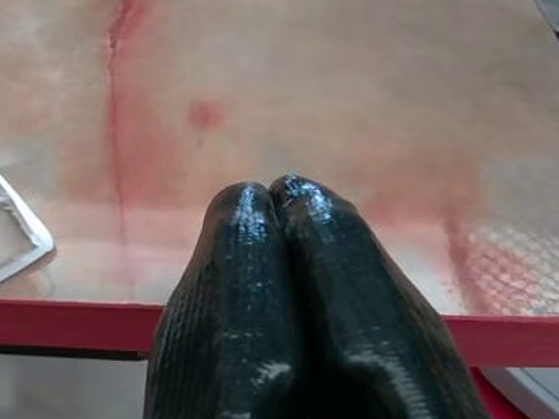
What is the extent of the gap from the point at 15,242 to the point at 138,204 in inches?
1.22

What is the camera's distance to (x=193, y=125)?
16.1 cm

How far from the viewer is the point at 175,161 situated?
15.0 cm

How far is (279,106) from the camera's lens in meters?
0.169

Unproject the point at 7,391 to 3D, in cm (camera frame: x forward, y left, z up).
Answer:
(84.0, 44.3, -29.7)

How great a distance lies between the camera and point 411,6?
21.7 centimetres

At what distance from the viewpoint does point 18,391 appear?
33.13 inches

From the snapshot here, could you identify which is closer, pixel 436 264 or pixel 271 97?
pixel 436 264

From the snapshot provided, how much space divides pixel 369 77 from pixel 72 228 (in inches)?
4.10

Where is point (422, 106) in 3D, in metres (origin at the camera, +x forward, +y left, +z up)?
(0.172, -0.042, 0.030)

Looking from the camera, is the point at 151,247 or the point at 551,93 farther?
the point at 551,93

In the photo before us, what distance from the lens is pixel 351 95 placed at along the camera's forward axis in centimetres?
17.5

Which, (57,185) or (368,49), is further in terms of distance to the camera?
(368,49)

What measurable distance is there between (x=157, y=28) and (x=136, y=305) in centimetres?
11.9

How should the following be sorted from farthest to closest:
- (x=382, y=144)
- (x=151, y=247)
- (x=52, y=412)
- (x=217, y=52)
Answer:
(x=52, y=412) → (x=217, y=52) → (x=382, y=144) → (x=151, y=247)

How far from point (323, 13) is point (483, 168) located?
92 mm

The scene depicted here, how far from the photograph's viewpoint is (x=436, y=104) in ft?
0.567

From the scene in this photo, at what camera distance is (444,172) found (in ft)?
0.497

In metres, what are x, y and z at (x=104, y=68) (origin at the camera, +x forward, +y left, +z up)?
(0.181, 0.058, 0.046)

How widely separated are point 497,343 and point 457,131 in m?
0.064

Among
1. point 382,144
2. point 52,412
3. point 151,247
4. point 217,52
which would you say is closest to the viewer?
point 151,247

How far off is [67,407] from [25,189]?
0.805 meters

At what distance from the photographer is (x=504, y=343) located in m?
0.127
